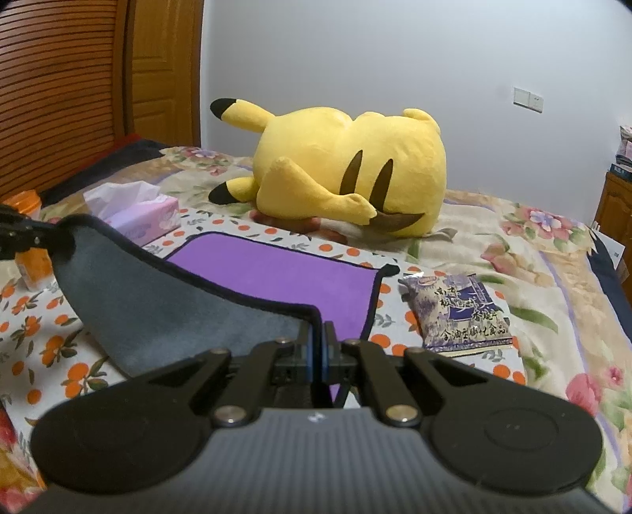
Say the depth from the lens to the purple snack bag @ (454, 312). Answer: Approx. 28.8 cm.
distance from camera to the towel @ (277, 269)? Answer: Approx. 38.2 cm.
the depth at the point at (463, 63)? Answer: Approx. 108.1 cm.
